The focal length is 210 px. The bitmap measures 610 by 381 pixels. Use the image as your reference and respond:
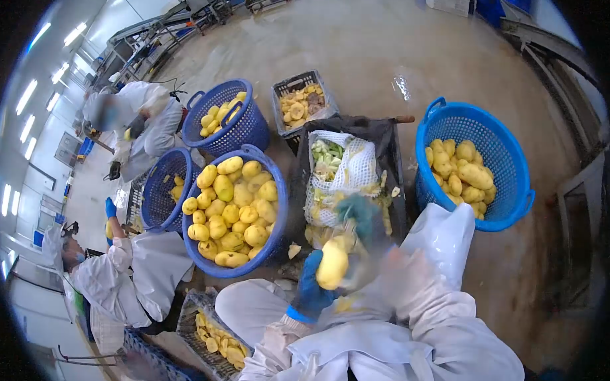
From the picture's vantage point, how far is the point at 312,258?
0.38m

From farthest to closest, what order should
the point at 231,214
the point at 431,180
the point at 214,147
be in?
the point at 214,147 > the point at 231,214 > the point at 431,180

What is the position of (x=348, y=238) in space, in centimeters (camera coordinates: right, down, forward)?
(8.5, 9.5, 38.7)

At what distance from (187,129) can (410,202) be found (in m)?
1.18

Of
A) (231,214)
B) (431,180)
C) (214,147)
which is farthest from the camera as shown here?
(214,147)

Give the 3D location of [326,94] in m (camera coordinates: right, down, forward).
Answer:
(0.099, -0.455, 0.885)

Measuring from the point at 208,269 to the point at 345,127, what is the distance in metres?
0.66

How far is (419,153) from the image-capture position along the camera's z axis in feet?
1.71

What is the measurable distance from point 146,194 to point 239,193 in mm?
658

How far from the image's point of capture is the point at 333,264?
362mm

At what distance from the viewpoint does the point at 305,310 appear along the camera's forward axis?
1.145ft

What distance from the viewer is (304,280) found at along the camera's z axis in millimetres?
362

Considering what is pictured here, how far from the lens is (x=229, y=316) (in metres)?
0.42

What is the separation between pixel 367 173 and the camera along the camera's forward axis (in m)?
0.66

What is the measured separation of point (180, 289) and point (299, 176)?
3.389 ft

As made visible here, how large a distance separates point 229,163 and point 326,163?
1.153 feet

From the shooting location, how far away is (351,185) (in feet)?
2.27

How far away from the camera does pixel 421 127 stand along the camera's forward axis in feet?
1.78

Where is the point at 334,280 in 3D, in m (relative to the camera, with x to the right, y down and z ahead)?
(0.054, 0.167, 0.352)

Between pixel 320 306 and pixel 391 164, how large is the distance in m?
0.46

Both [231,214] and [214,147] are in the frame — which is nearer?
[231,214]

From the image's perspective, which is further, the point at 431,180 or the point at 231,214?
the point at 231,214
